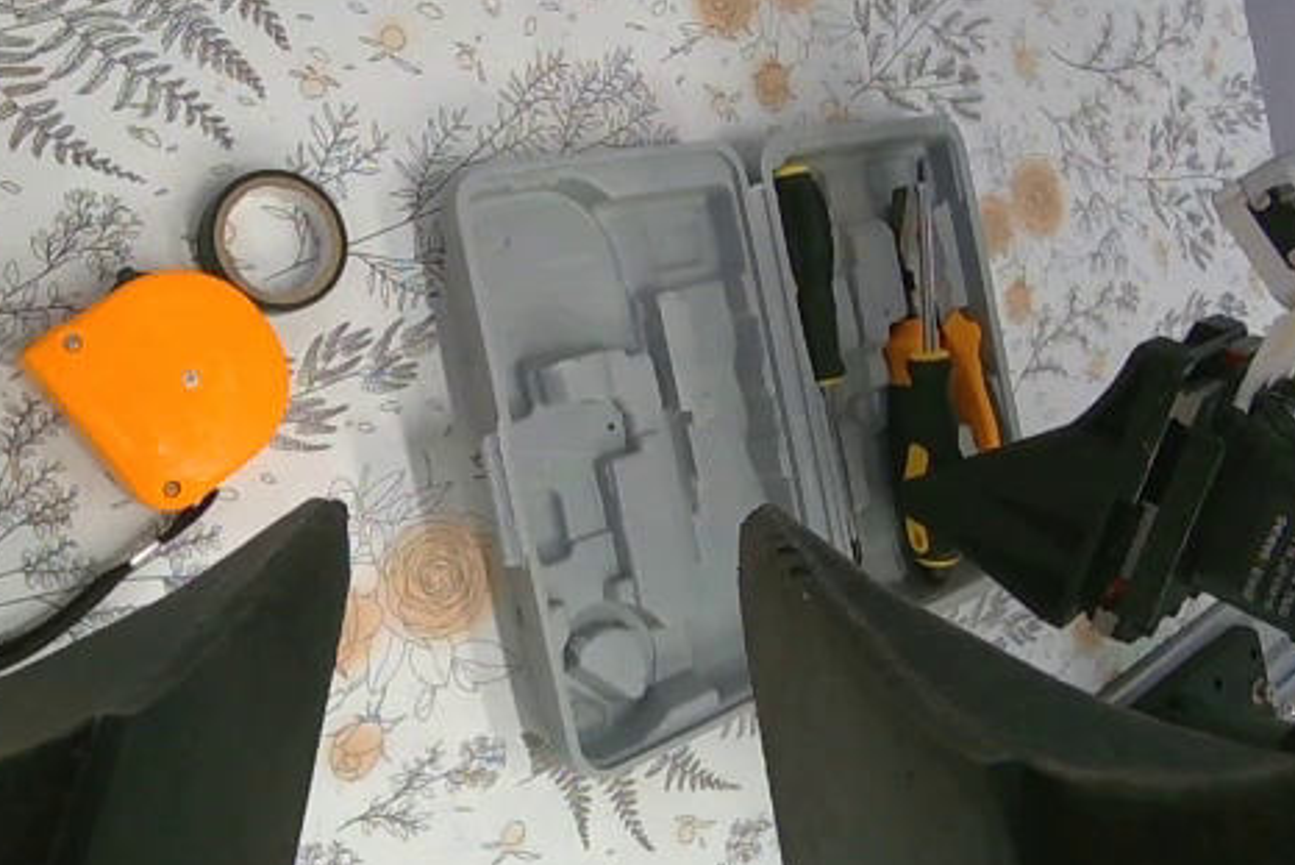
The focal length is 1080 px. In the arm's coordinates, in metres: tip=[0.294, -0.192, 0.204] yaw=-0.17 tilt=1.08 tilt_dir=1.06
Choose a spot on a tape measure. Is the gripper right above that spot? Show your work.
Tape measure: pixel (165, 382)
Spot straight below the gripper: (208, 504)
Gap right in the image ≈ -0.013 m
Gap up in the image ≈ 0.032 m
Image right, in the arm's axes = (cos(yaw), sin(yaw)) = (cos(-0.17), sin(-0.17)) = (0.986, -0.169)
Image up, in the arm's axes = (-sin(yaw), cos(yaw)) = (0.169, 0.986)
Move = gap right × image right + gap up × image up = -0.013 × (0.986, -0.169) + 0.032 × (0.169, 0.986) = (-0.007, 0.034) m
Target = tip + move = (0.294, -0.192) + (-0.007, 0.034) = (0.287, -0.158) m
Distance to move = √((-0.007)² + 0.034²) = 0.035 m
Lined up (within 0.02 m)? 0.035 ≥ 0.02, so no
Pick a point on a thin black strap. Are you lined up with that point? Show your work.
Thin black strap: pixel (59, 616)
Spot straight below the gripper: (208, 504)
Gap right in the image ≈ -0.034 m
Gap up in the image ≈ -0.030 m
Image right, in the arm's axes = (cos(yaw), sin(yaw)) = (cos(-0.17), sin(-0.17)) = (0.986, -0.169)
Image up, in the arm's axes = (-sin(yaw), cos(yaw)) = (0.169, 0.986)
Move = gap right × image right + gap up × image up = -0.034 × (0.986, -0.169) + (-0.030) × (0.169, 0.986) = (-0.039, -0.024) m
Target = tip + move = (0.294, -0.192) + (-0.039, -0.024) = (0.255, -0.216) m
Distance to move = √((-0.039)² + (-0.024)²) = 0.046 m
Lined up (within 0.02 m)? 0.046 ≥ 0.02, so no
